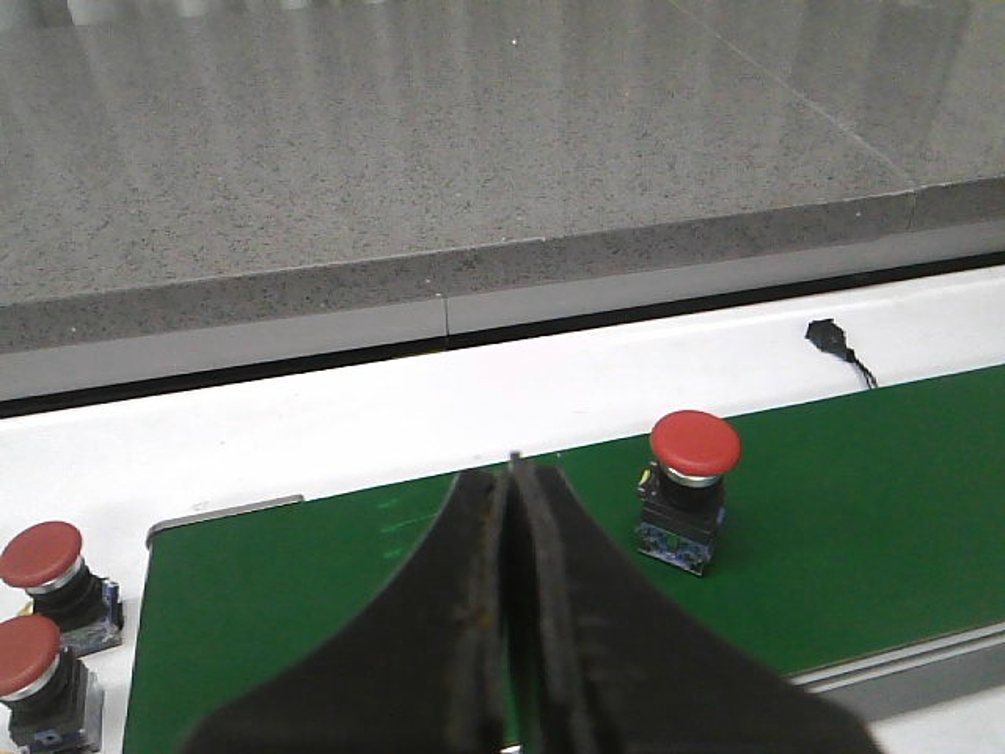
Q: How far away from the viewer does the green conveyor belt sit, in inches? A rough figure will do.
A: Approximately 15 inches.
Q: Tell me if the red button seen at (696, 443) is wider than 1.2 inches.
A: Yes.
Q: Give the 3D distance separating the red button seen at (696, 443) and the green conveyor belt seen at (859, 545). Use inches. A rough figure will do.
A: Approximately 4 inches.
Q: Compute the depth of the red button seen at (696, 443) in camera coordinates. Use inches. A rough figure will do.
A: Approximately 14 inches.
